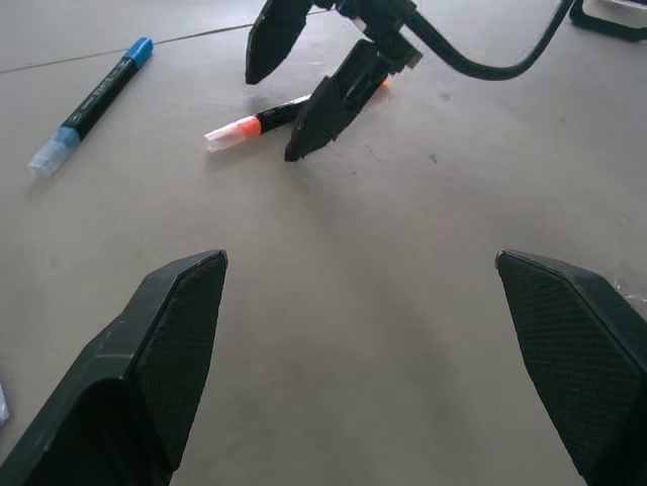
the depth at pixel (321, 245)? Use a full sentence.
The camera depth at pixel (321, 245) is 18.6 centimetres.
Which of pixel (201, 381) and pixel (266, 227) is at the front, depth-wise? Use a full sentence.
Of pixel (201, 381) and pixel (266, 227), nearest the camera position is pixel (201, 381).
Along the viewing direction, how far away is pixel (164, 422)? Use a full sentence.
Measured from the camera, pixel (164, 422) is 6.3 centimetres away.
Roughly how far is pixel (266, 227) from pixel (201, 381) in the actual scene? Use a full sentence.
Pixel (266, 227) and pixel (201, 381) are 11.8 centimetres apart.
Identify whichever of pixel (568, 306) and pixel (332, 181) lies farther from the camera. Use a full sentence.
Of pixel (568, 306) and pixel (332, 181), the one with the larger depth is pixel (332, 181).
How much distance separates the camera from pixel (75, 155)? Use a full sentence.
Pixel (75, 155) appears at a camera distance of 21.6 centimetres.
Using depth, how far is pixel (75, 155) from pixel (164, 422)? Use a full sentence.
As the crow flies, pixel (75, 155) to pixel (164, 422) is 20.4 centimetres.
